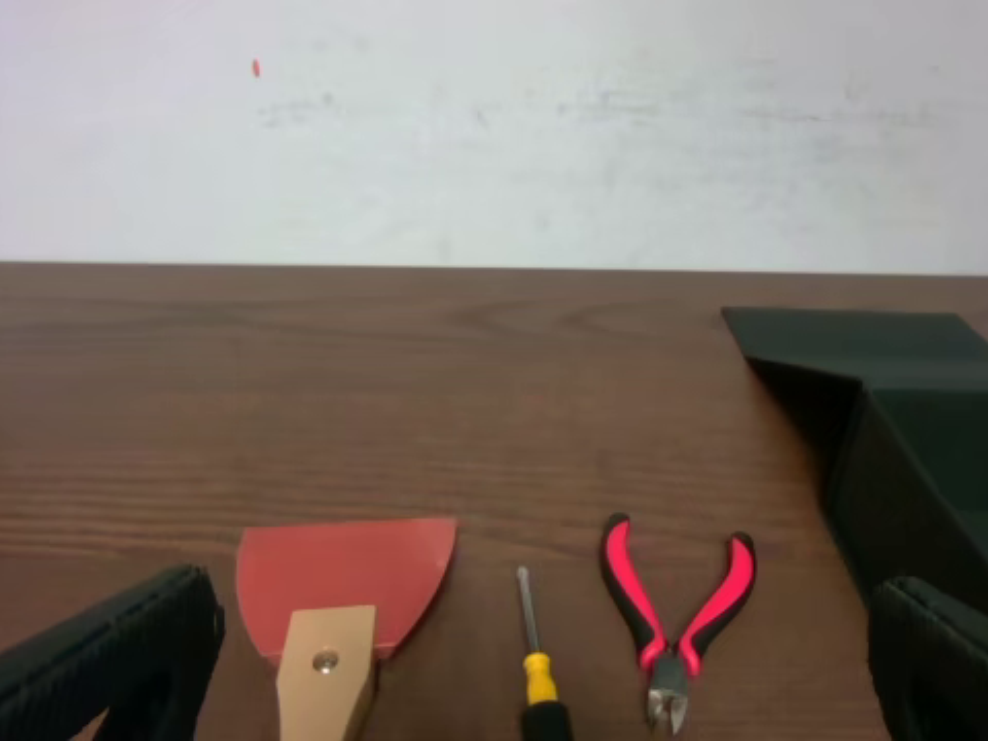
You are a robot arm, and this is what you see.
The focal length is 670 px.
How do I reposition the tool tip sideways and up or down so it's aimed at the wooden handle at column 326, row 667?
Answer:
85 millimetres to the left and 143 millimetres down.
Is the wooden handle at column 326, row 667 beyond where the jaws end up after a 50 millimetres advance along their pointing direction?
Answer:
Yes.
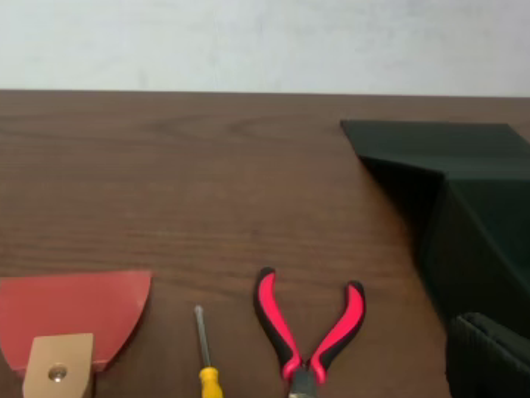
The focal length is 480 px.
How do I reposition the tool tip sideways and up or down so it's aimed at the wooden handle at column 58, row 378?
Answer:
85 millimetres to the left and 143 millimetres down.
Is the wooden handle at column 58, row 378 beyond where the jaws end up after a 47 millimetres advance along their pointing direction?
Answer:
Yes.
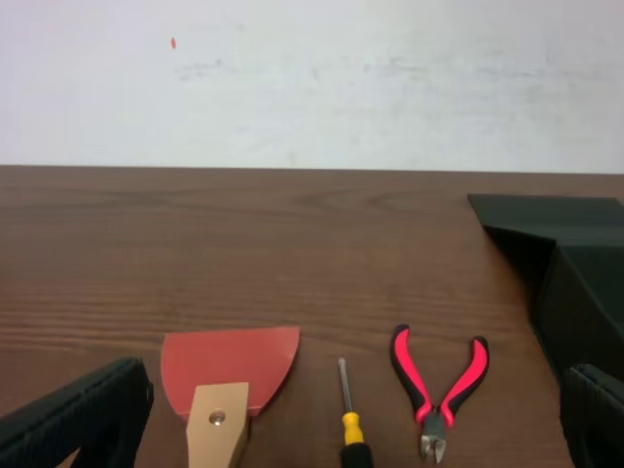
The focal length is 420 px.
How do I reposition the tool tip sideways and up or down so it's aimed at the wooden handle at column 217, row 420?
Answer:
86 millimetres to the left and 143 millimetres down.
Is the wooden handle at column 217, row 420 beyond where the jaws end up after a 50 millimetres advance along their pointing direction?
Answer:
Yes.
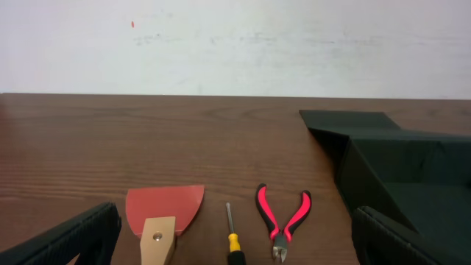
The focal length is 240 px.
How do I reposition the tool tip sideways and up or down so it's aimed at the wooden handle at column 157, row 238?
Answer:
86 millimetres to the left and 143 millimetres down.
Is the wooden handle at column 157, row 238 beyond where the jaws end up after a 150 millimetres advance along their pointing direction?
Answer:
No.
